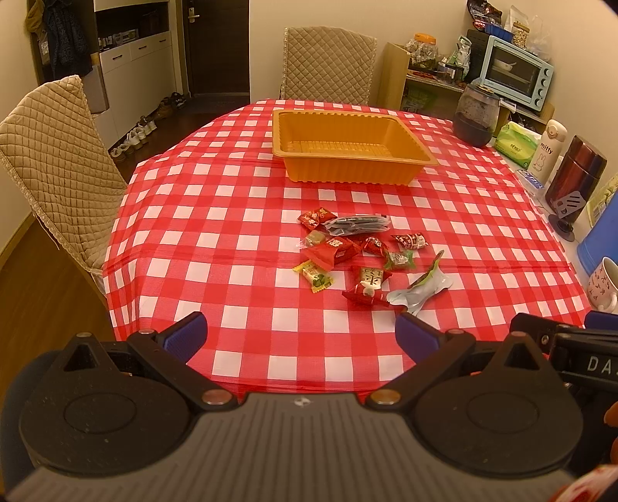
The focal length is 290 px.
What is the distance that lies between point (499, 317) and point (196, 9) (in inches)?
140.58

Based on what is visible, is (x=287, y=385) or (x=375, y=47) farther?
(x=375, y=47)

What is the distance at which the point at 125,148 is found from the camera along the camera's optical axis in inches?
77.28

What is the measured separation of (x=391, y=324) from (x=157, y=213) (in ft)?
1.225

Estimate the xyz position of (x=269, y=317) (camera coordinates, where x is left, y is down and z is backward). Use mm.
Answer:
(35, 80, -306)

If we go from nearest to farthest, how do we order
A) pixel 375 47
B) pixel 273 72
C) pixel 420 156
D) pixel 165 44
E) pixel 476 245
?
pixel 476 245, pixel 420 156, pixel 375 47, pixel 273 72, pixel 165 44

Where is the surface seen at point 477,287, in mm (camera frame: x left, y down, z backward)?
(-245, 60, -344)

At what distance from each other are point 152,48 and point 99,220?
230.4 centimetres

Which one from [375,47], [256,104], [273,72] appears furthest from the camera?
[273,72]

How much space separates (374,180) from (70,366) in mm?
485

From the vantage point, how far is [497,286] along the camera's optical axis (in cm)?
34.5

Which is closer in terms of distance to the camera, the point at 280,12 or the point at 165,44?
the point at 280,12

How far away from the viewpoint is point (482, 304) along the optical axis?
12.79 inches

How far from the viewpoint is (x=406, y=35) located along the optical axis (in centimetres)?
116.6

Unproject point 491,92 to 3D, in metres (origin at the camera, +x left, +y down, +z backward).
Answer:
(-0.517, -0.412, -0.578)

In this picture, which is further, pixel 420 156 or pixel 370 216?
pixel 420 156

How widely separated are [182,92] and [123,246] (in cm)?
321.8

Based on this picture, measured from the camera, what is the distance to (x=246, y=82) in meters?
2.845

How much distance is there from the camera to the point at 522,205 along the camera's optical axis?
49.0 centimetres

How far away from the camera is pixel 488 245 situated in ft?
1.326

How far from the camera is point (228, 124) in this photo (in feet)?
2.108

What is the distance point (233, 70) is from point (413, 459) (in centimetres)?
344.9

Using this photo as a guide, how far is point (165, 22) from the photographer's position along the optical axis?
2.142 metres
